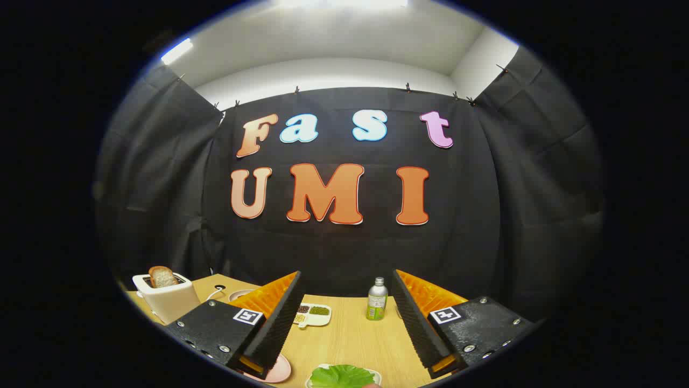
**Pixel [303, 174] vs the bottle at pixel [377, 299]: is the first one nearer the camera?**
No.

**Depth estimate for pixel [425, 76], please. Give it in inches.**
Approximately 40.6 in.

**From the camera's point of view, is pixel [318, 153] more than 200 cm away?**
No.

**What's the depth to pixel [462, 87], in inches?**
Approximately 38.1 in.

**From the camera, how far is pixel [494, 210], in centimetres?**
Approximately 72.2 cm.

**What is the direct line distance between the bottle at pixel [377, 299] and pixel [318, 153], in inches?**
Approximately 31.3 in.

